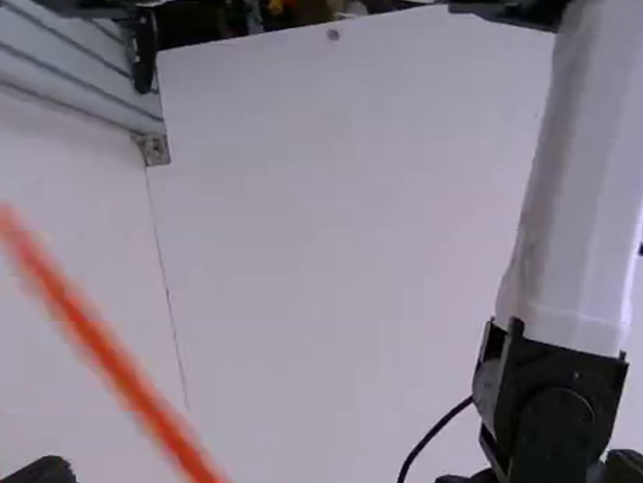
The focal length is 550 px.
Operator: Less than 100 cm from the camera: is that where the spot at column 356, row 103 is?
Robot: yes
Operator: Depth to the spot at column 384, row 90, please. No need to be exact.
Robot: Along the camera's viewing axis, the spot at column 384, row 90 is 78 cm out.
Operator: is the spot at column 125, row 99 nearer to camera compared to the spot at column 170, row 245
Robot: yes
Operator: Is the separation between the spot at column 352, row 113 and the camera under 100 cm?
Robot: yes
